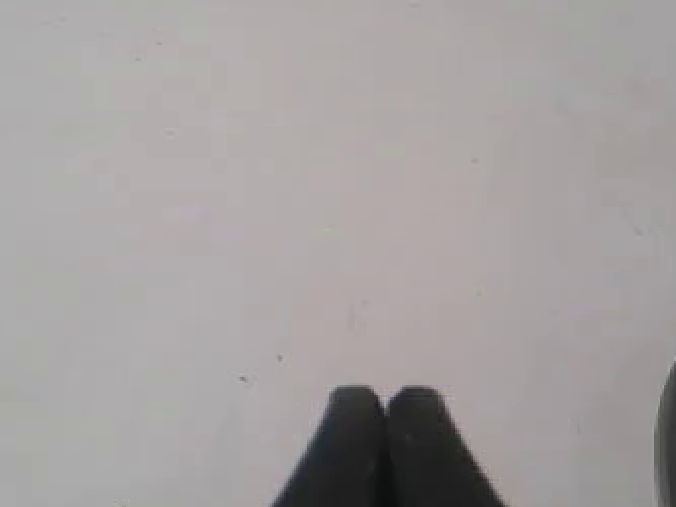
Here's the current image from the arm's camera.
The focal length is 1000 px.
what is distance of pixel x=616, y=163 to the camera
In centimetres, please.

Close to 45.8 centimetres.

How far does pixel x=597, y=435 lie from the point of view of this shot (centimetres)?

It's roughly 32.5 centimetres from the lens.

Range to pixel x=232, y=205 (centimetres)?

Around 41.2 centimetres.

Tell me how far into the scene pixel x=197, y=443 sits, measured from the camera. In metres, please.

0.314 metres from the camera.

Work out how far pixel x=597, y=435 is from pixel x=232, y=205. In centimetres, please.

Just about 17.3 centimetres.

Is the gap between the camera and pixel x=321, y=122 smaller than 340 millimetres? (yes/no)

No.

